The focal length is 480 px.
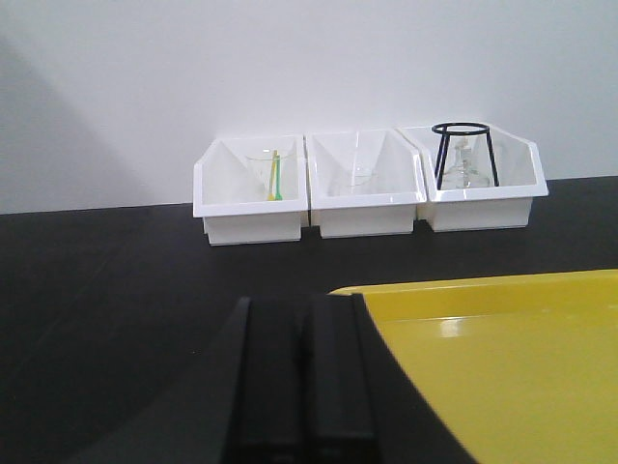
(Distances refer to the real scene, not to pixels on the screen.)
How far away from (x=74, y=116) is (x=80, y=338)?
1.563 ft

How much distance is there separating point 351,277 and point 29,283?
16.08 inches

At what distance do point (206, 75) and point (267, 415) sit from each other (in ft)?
2.578

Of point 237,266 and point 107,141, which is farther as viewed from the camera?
point 107,141

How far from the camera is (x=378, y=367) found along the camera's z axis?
8.4cm

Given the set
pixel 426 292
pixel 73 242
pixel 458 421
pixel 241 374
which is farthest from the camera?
pixel 73 242

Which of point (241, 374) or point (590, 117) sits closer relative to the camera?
point (241, 374)

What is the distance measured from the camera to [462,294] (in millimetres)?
463

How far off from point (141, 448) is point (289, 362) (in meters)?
0.032

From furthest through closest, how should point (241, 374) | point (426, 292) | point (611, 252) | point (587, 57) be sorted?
point (587, 57) > point (611, 252) > point (426, 292) > point (241, 374)

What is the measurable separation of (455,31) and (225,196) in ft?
1.529

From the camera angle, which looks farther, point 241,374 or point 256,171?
point 256,171

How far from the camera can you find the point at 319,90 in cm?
81.2

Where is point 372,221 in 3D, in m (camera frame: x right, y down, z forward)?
(0.106, 0.012, 0.663)

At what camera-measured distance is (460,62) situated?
797 millimetres

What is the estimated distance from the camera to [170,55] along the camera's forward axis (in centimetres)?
78.7

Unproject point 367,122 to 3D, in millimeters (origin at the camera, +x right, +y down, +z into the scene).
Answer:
(125, -161, 833)

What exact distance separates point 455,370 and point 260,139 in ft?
1.790

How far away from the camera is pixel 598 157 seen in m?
0.857

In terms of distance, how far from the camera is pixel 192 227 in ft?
2.477

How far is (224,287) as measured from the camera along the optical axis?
56.3 centimetres

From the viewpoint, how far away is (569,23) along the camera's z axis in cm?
77.7

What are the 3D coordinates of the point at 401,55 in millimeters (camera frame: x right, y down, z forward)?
(175, -264, 792)
